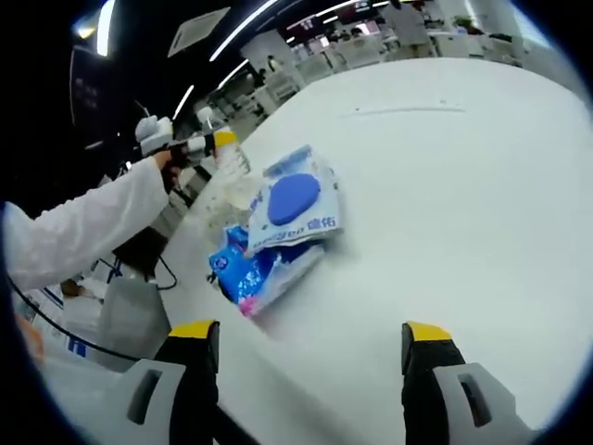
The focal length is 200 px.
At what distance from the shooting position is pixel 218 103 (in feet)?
12.616

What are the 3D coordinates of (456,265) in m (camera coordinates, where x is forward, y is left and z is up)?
(0.129, -0.128, -0.030)

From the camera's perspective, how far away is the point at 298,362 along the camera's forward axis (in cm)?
15.3

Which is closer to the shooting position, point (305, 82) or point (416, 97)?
point (416, 97)

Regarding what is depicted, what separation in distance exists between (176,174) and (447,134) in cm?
45.6

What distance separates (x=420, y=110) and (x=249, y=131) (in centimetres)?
429.5

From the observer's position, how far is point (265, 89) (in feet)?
10.178

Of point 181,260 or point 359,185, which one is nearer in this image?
point 359,185

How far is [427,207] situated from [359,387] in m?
0.180

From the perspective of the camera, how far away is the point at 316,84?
0.796 metres

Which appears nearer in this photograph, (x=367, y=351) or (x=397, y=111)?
(x=367, y=351)

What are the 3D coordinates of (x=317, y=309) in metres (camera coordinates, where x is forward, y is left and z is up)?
(0.178, -0.011, -0.075)

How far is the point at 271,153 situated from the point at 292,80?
3531 millimetres

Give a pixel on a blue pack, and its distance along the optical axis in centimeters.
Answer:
(248, 267), 22.0 centimeters

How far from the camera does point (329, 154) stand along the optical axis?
1.052ft

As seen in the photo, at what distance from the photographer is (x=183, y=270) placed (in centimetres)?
37.6

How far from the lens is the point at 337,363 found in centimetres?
13.7

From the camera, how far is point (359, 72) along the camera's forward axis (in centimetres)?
61.0
